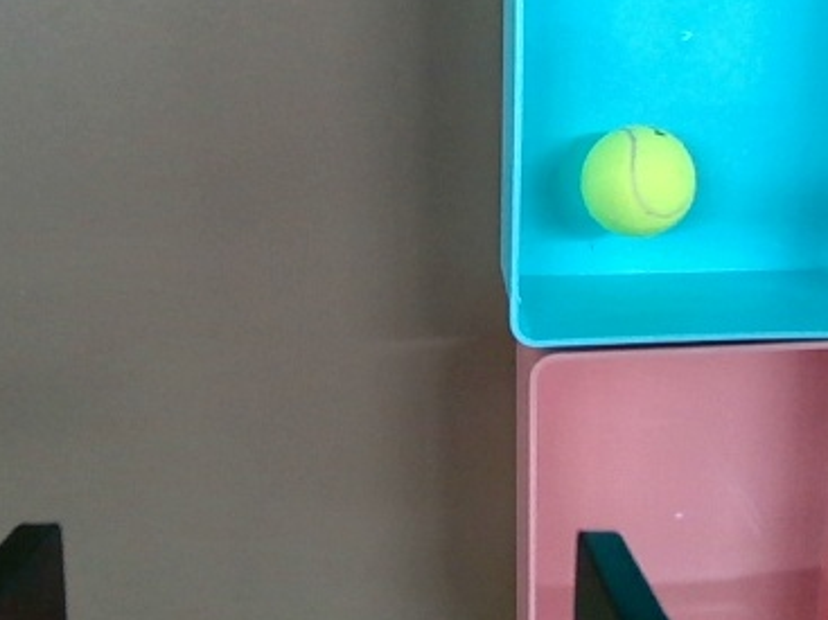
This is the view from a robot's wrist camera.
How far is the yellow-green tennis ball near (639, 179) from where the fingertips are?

37.4 centimeters

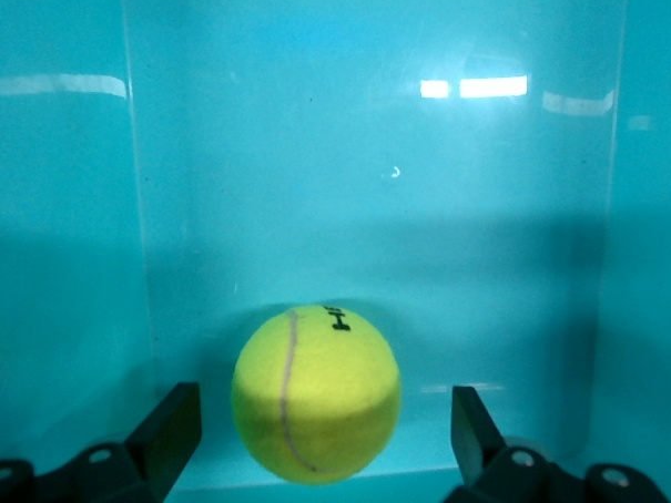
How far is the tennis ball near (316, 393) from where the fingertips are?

2.3 centimeters

